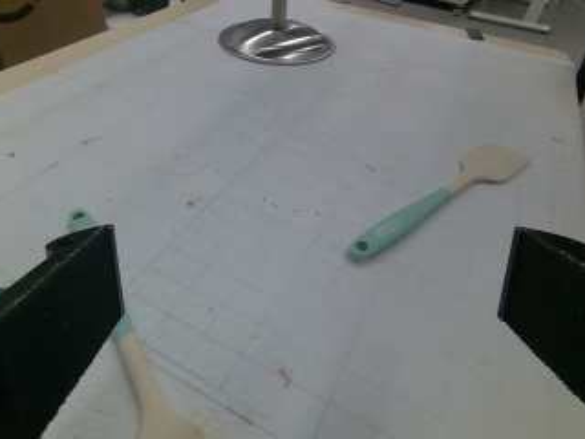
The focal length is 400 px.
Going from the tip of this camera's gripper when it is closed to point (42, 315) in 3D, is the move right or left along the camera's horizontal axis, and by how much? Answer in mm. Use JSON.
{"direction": "left", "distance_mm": 46}

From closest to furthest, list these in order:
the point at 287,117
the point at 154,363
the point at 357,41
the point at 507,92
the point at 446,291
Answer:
1. the point at 154,363
2. the point at 446,291
3. the point at 287,117
4. the point at 507,92
5. the point at 357,41

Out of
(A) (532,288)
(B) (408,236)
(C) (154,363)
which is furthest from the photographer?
(B) (408,236)

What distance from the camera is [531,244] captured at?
0.087 m

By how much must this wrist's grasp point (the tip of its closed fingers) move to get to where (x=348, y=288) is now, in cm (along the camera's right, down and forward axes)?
(2.9, 3.3, 12.2)

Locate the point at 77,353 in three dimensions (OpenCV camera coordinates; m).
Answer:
(-0.042, 0.026, 0.075)

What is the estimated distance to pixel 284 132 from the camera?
1.159ft

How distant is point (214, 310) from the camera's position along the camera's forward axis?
0.216 meters

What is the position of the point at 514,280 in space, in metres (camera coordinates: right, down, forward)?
(0.050, 0.014, 0.092)

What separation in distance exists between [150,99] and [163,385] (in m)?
0.284

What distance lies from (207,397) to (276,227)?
0.389ft

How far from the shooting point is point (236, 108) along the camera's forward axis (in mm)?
376

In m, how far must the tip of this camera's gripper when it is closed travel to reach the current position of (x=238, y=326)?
0.113

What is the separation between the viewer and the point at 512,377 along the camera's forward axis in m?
0.205

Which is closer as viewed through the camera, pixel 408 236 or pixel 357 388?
pixel 357 388

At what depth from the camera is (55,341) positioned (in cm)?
6.8

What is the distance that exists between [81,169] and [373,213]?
220 millimetres

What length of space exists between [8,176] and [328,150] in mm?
247

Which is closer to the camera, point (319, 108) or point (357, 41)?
point (319, 108)

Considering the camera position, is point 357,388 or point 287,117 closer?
point 357,388

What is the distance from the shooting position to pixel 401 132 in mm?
371

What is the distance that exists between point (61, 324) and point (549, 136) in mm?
441

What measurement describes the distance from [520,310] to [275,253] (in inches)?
6.73

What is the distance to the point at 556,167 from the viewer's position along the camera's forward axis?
350mm

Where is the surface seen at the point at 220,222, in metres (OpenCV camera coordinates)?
(-0.049, 0.002, 0.265)

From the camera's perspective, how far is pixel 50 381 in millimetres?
66

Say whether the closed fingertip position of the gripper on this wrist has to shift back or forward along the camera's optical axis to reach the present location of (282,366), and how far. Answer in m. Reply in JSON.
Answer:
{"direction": "forward", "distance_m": 0.083}
